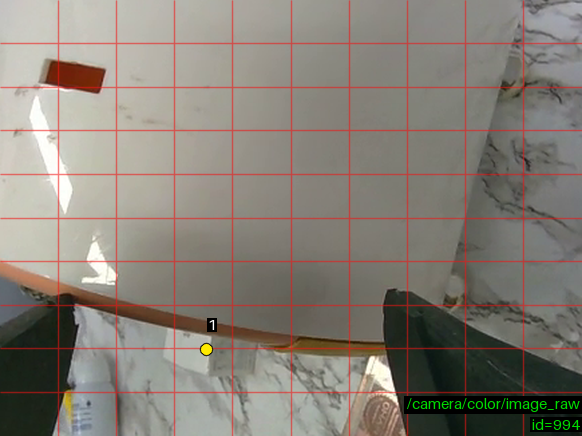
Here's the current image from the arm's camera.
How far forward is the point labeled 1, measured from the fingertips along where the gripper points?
10.2 centimeters
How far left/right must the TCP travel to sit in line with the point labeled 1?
3.0 centimeters left
